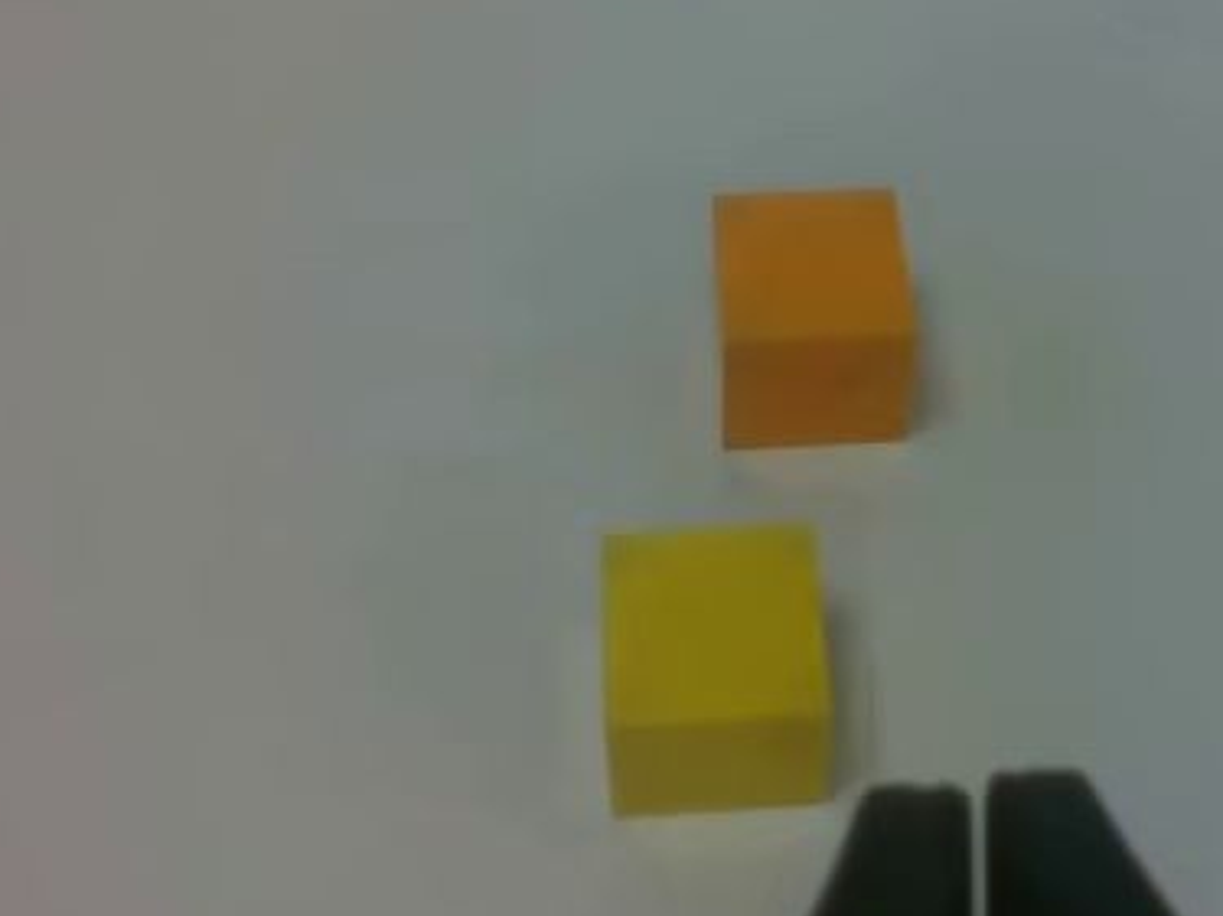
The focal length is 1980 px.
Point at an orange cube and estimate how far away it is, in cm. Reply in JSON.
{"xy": [813, 311], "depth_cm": 41.0}
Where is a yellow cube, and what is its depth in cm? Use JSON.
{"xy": [712, 666], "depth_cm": 35.7}
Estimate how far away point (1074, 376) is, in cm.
45.8
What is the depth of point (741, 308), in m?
0.41
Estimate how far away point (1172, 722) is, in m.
0.40
